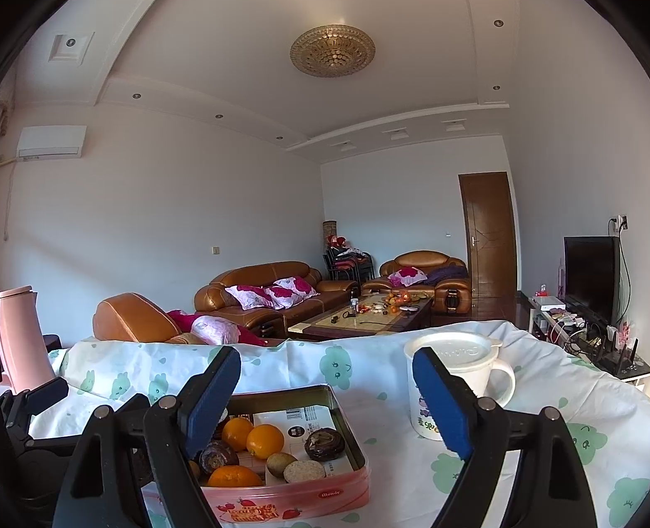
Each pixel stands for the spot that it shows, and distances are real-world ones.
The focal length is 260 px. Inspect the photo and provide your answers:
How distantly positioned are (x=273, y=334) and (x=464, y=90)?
3.691 metres

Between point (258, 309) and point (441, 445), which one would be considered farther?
point (258, 309)

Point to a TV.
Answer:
(591, 277)

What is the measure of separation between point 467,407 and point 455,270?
3635 mm

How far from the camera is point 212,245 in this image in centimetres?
284.1

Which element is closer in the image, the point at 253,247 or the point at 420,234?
the point at 253,247

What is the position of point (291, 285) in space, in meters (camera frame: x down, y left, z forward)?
(0.267, 0.414, 3.123)

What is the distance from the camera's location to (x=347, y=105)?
2.976 m

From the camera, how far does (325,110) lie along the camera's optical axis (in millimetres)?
3065

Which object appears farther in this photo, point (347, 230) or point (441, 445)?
point (347, 230)

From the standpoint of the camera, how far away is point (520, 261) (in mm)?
3327

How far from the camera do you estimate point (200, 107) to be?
2.386 m

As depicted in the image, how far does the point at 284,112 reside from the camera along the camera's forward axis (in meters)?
2.990

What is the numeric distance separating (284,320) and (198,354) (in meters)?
2.069

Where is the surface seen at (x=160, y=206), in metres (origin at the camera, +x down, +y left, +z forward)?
(-0.646, 1.747, 2.268)

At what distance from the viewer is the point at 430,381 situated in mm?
90

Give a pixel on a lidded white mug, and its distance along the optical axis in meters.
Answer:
(475,374), 0.177 meters

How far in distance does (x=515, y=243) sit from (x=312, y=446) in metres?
4.523

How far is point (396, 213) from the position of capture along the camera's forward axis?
4.300 metres
